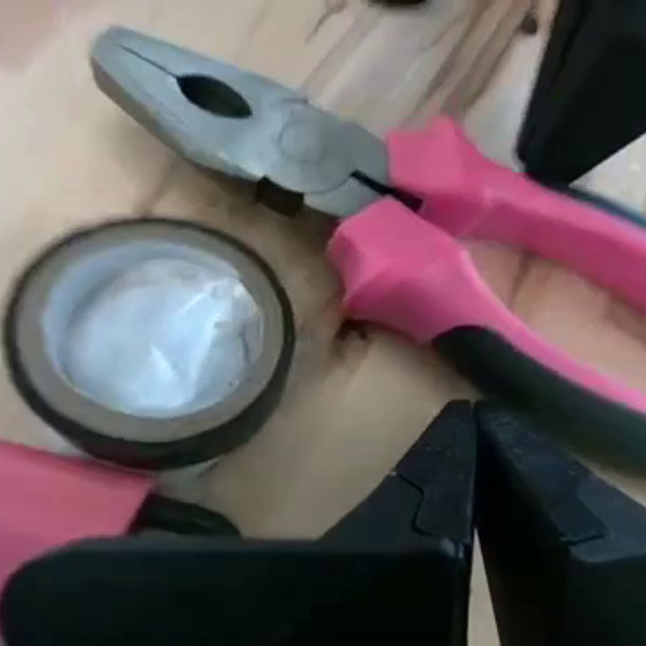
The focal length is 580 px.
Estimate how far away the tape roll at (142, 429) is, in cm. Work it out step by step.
Physical span ~ 4.4 cm
Opposite edges: (7, 301), (283, 380)
Apparent span = sqrt((283 - 7)**2 + (380 - 301)**2) = 287 px
Distance = focal length * physical span / apparent span = 580 * 4.4 / 287 = 8.9 cm
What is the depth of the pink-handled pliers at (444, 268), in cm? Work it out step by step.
Physical span ~ 4.0 cm
Opposite edges: (405, 335), (503, 168)
Apparent span = sqrt((503 - 405)**2 + (335 - 168)**2) = 194 px
Distance = focal length * physical span / apparent span = 580 * 4.0 / 194 = 12.0 cm
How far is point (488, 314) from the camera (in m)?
0.108
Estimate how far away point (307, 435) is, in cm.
10.7
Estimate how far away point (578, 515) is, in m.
0.063
